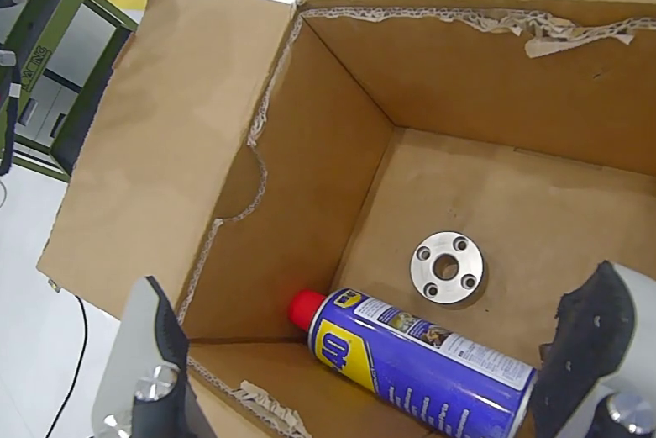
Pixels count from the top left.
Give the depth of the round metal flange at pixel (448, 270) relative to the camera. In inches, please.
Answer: 12.6
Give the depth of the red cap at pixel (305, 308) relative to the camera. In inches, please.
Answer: 13.1
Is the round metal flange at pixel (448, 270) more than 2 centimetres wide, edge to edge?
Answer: yes
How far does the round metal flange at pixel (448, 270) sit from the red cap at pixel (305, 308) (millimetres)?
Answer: 120
